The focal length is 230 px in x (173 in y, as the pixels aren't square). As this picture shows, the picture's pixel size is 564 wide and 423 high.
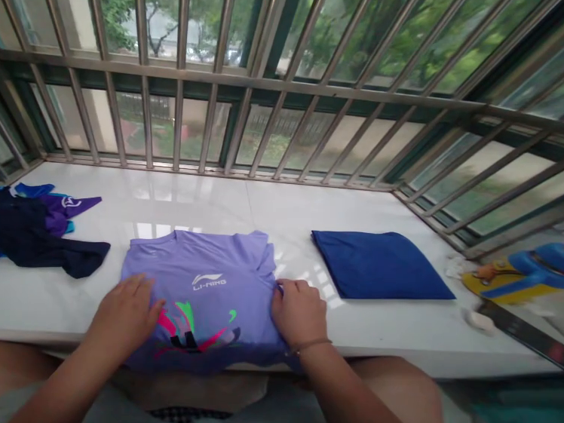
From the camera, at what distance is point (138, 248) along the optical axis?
1.659 ft

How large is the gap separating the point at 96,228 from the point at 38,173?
20.77 inches

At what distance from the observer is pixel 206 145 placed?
0.779 m

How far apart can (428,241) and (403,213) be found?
17.0cm

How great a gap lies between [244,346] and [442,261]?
663 millimetres

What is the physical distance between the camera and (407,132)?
93.3 centimetres

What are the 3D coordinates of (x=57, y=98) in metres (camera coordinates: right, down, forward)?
(-1.762, -1.210, 1.357)

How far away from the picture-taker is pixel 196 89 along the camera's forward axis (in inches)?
24.32

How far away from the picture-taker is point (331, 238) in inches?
28.48

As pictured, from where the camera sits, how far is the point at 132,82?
0.563 meters

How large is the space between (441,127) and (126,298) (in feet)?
3.704

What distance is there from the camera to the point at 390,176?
117.2cm

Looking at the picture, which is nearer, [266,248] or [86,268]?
[86,268]

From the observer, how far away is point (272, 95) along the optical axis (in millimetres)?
688

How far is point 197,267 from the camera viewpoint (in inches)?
20.94

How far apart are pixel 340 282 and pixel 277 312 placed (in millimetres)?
200

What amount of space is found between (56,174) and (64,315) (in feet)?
2.471

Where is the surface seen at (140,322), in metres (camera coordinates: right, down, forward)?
(-0.218, 0.233, 0.335)

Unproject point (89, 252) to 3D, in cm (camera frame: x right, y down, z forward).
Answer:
(-42.5, 12.7, 43.4)
